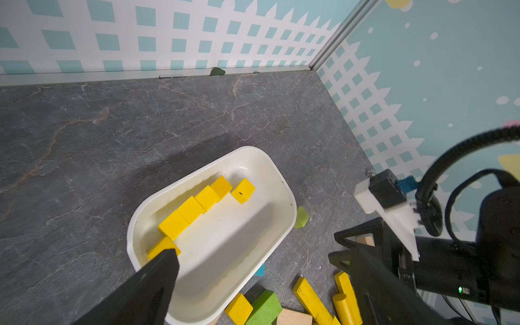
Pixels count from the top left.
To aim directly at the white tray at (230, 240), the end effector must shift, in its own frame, down.
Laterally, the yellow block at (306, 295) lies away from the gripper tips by 81 mm to the right.
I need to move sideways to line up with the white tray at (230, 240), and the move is 56 mm to the left.
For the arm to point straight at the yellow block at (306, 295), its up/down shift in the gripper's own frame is 276 mm down.
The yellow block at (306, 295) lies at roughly 335 mm from the camera.
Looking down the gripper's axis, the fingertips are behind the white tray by 160 mm.
